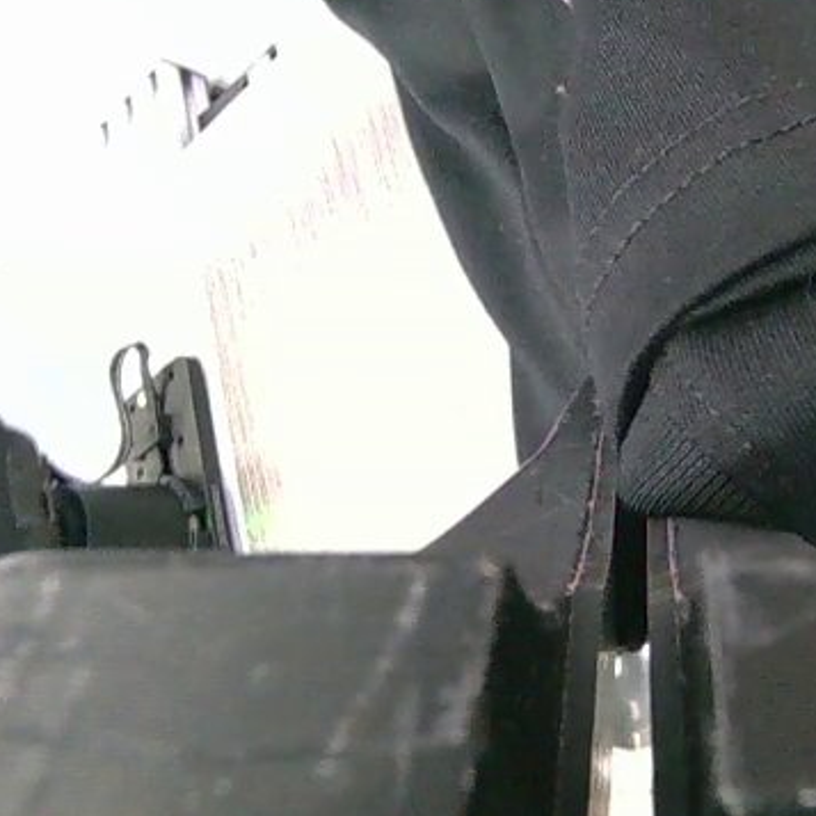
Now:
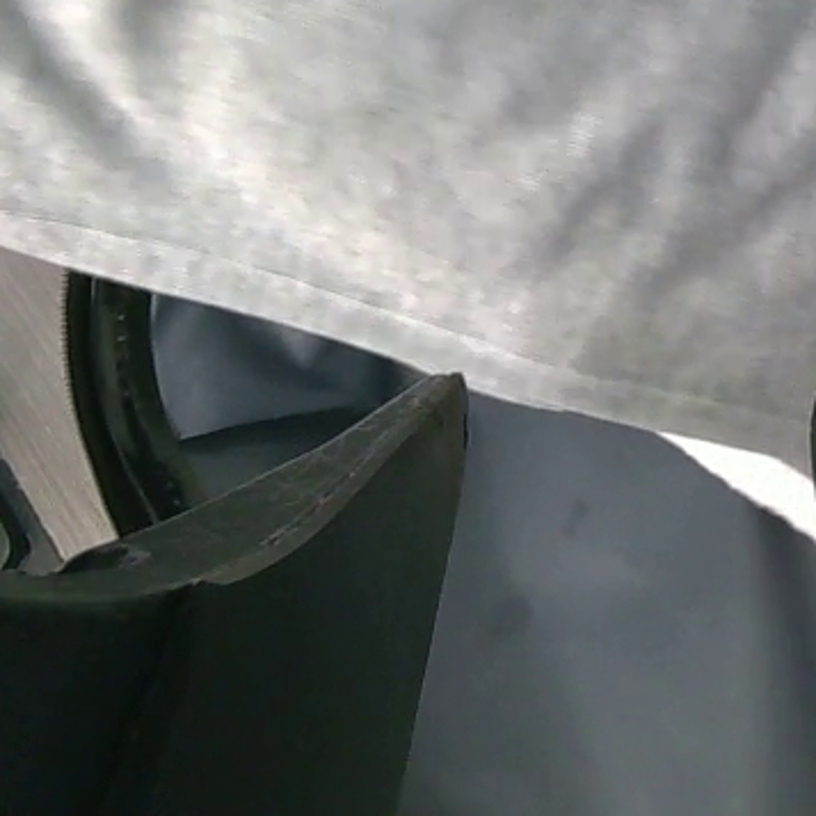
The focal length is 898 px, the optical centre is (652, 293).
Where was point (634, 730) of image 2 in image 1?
out of view
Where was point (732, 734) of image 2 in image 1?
out of view
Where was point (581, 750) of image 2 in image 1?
out of view
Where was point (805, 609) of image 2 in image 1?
out of view
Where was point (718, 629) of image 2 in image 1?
out of view
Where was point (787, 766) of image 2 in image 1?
out of view
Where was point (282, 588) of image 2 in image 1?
on the gripper
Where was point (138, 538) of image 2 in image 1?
on the gripper
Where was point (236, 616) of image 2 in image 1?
on the gripper
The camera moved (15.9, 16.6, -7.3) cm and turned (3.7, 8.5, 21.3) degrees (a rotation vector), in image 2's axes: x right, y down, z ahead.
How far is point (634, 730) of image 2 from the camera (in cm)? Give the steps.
Same point in image 1: out of view, so can't triangulate
Estimated depth ≈ 22.0 cm
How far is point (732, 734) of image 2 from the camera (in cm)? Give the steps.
Same point in image 1: out of view, so can't triangulate
Estimated depth ≈ 21.7 cm
